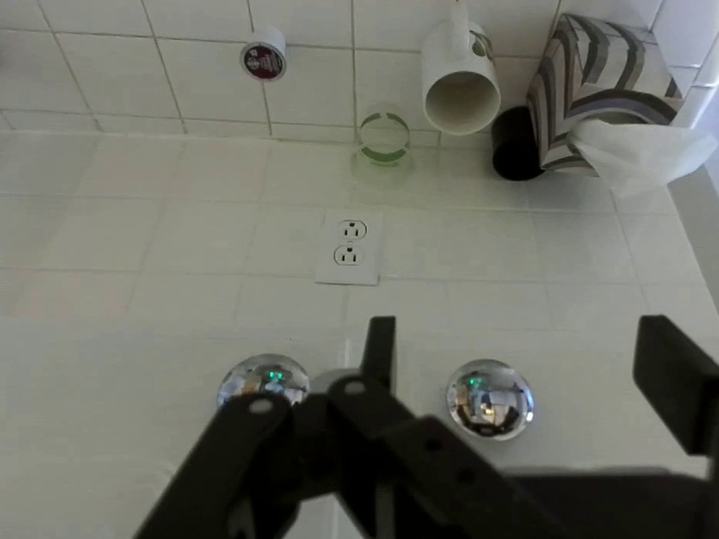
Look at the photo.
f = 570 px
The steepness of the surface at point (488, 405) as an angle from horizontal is 73 degrees.
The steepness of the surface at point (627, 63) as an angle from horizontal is 89 degrees.
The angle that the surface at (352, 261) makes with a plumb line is 1 degree.
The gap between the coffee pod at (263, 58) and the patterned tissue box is 277 mm.
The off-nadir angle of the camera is 53 degrees.
